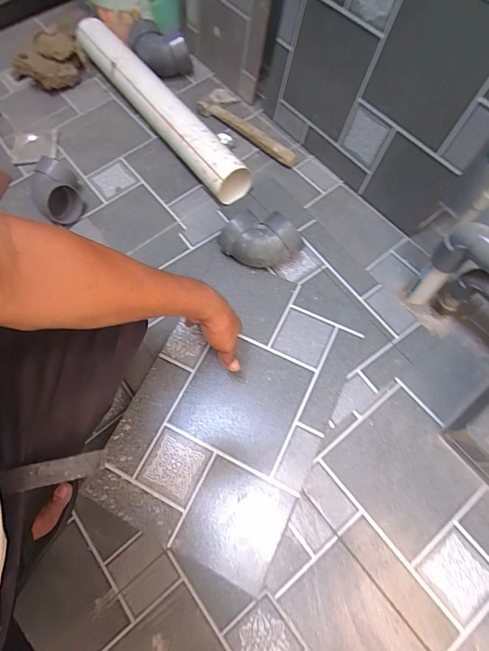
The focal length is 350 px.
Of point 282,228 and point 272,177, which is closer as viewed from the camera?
point 282,228

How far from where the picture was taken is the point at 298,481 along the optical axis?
56.7 cm

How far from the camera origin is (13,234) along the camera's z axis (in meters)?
0.30

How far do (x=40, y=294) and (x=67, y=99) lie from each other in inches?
35.56

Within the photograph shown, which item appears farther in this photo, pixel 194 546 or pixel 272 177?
pixel 272 177

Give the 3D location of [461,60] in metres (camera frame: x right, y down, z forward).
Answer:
(0.410, -0.500, 0.662)

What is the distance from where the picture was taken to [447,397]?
0.62 metres

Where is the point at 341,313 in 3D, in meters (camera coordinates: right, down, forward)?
(0.182, -0.023, 0.660)

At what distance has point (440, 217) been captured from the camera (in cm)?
77.3

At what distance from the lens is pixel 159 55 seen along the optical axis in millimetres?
943

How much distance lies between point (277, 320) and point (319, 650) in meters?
0.50

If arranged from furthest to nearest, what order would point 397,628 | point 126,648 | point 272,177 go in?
1. point 272,177
2. point 126,648
3. point 397,628

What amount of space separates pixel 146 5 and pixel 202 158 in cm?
59.4

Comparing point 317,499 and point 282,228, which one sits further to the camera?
point 282,228

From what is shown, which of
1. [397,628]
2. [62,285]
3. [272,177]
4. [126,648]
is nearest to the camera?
[62,285]

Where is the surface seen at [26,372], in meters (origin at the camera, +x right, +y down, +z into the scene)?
(-0.263, 0.056, 0.424)

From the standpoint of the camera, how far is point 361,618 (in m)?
0.51

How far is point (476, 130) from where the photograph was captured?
58.0 centimetres

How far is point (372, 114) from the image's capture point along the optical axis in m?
0.73

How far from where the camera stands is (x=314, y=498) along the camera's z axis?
1.848ft

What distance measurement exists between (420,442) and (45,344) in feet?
1.94

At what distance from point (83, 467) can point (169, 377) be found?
0.26 meters

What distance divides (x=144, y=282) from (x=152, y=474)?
0.34 metres
